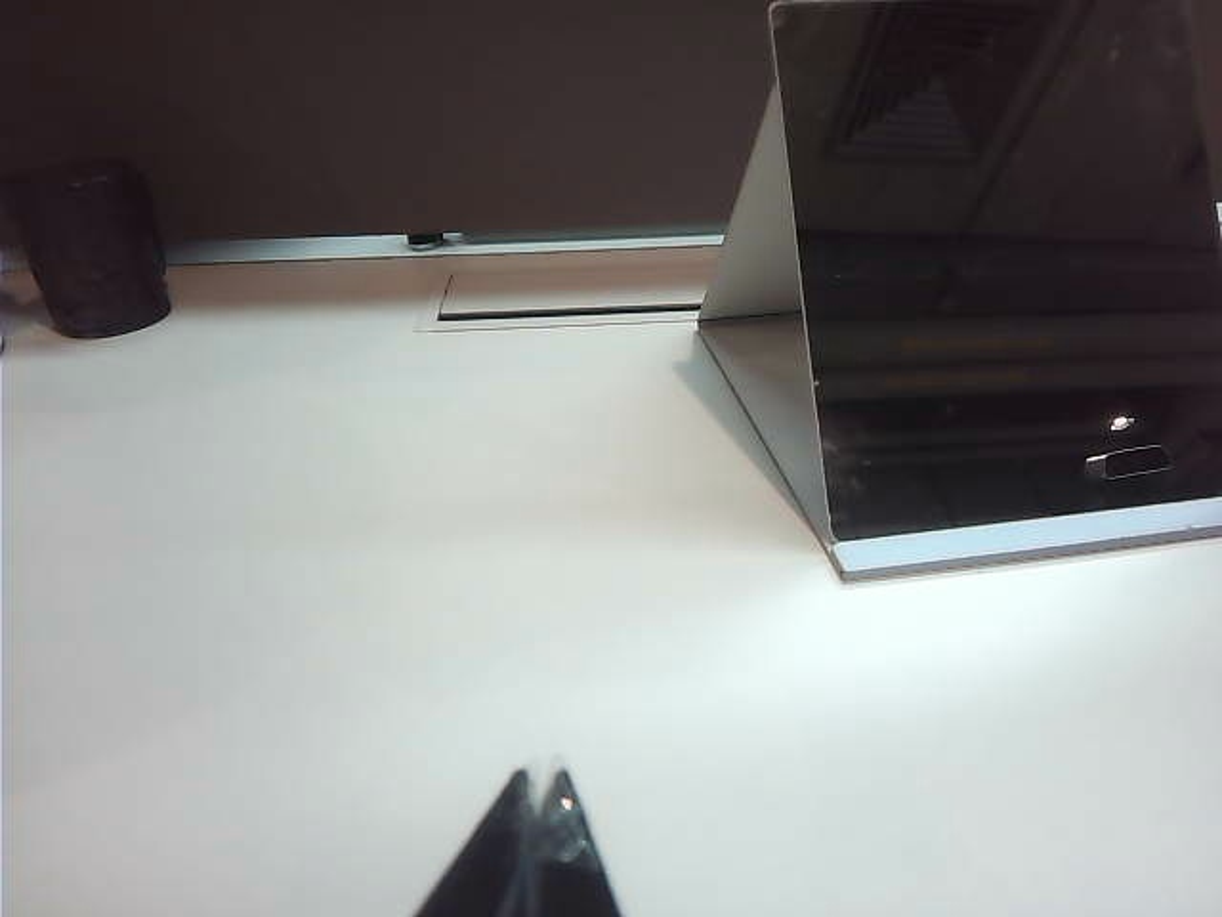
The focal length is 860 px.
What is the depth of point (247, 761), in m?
0.27
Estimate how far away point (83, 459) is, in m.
0.42
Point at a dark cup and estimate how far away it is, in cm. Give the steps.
Pixel: (83, 214)
Edge pixels: (68, 165), (111, 336)
Apparent span = sqrt((111 - 68)^2 + (336 - 165)^2) = 176 px
Actual span ≈ 10.4 cm
Depth = focal length * actual span / apparent span = 860 * 10.4 / 176 = 50.8 cm
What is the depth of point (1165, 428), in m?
0.38
